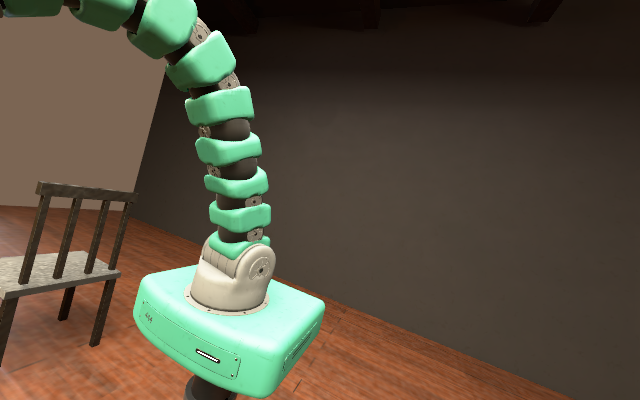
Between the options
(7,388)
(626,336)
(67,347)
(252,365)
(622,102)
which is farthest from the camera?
(622,102)

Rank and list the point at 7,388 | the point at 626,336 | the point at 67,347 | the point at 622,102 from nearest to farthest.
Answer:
the point at 7,388, the point at 67,347, the point at 626,336, the point at 622,102

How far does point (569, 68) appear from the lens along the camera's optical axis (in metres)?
2.342

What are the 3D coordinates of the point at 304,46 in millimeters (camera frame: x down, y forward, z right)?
(-2345, 3464, -237)

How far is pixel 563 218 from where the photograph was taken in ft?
7.356

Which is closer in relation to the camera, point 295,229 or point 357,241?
point 357,241

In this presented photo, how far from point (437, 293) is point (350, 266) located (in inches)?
39.93

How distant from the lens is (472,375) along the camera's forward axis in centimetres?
205.8

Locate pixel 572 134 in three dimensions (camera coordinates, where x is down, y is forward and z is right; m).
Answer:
(-0.659, 2.282, 2.540)

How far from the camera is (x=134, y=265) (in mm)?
2512

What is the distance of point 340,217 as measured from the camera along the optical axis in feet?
9.877

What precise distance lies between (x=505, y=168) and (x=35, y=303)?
422.5 centimetres

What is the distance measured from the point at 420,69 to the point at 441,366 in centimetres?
325.8

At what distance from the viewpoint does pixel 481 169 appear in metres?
2.519

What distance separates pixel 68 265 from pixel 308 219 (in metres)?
2.259

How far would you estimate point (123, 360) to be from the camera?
4.357ft

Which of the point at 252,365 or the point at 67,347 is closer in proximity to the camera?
the point at 252,365

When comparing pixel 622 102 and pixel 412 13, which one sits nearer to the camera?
pixel 622 102

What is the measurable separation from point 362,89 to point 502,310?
303.5 centimetres

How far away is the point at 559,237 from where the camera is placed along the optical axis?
88.12 inches

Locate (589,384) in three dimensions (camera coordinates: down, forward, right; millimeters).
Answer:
(1682, 2067, 2457)

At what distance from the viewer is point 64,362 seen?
1.227 m

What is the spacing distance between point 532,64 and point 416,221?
208.6cm
